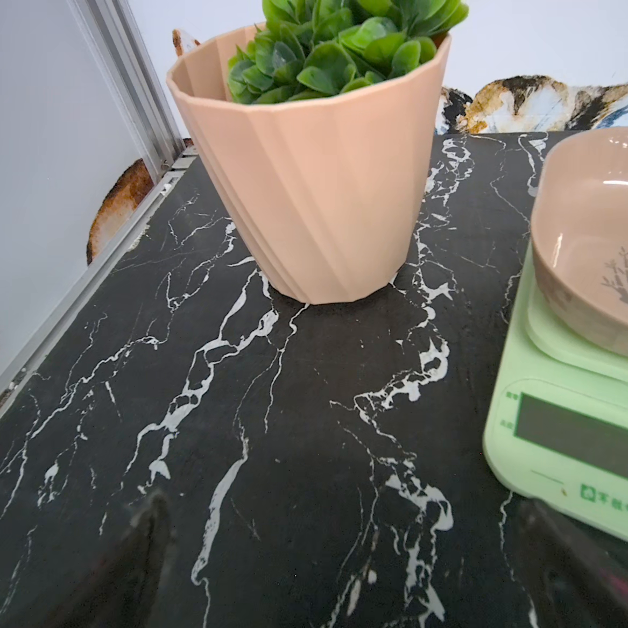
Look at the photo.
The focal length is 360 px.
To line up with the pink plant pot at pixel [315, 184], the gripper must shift left.
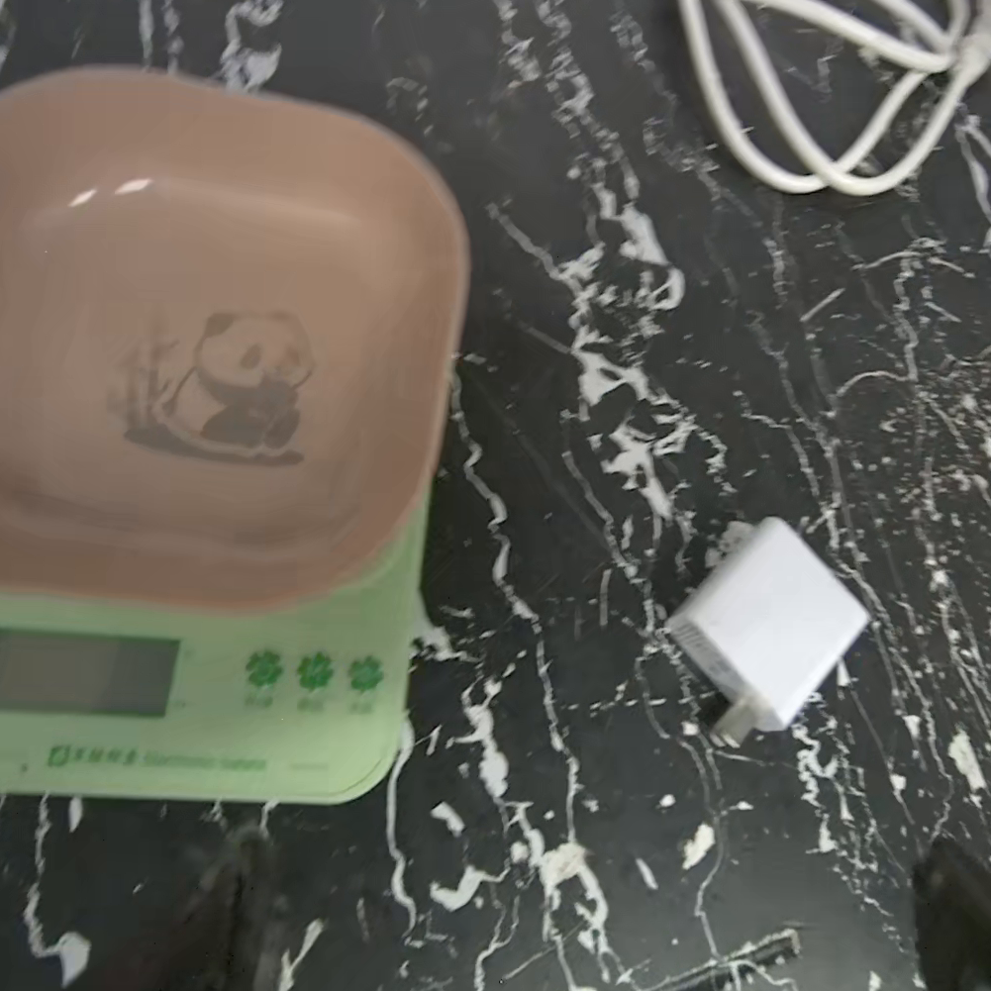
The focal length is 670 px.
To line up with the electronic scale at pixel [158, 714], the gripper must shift left.
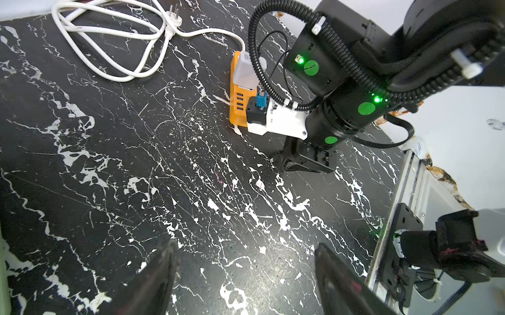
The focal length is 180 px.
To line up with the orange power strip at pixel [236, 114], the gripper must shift left.
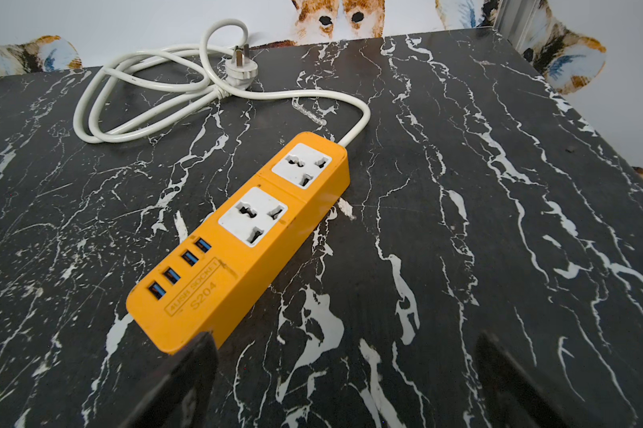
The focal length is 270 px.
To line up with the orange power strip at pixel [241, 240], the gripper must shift left.
